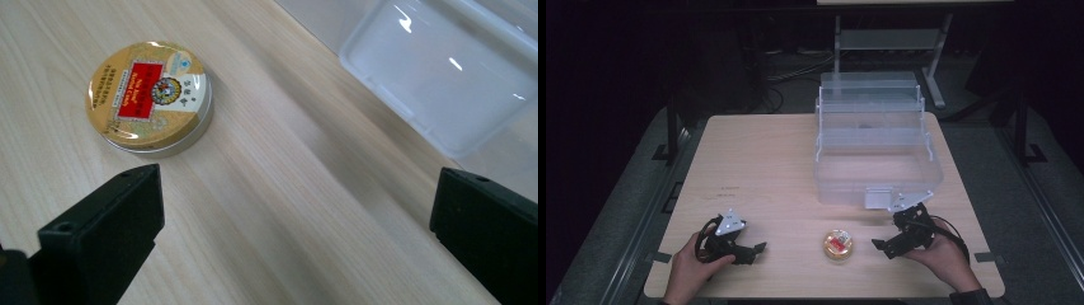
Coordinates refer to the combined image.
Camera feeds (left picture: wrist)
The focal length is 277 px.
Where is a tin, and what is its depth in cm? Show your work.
Pixel: (150, 95)
Endpoints: (85, 104), (210, 95)
Size in pixels = sqrt((210 - 85)^2 + (104 - 95)^2) = 125 px
Real size: about 7.1 cm
Depth = focal length * real size / size in pixels = 277 * 7.1 / 125 = 15.7 cm
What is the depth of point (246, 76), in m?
0.19
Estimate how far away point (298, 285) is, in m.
0.14
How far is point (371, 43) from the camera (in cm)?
12.5
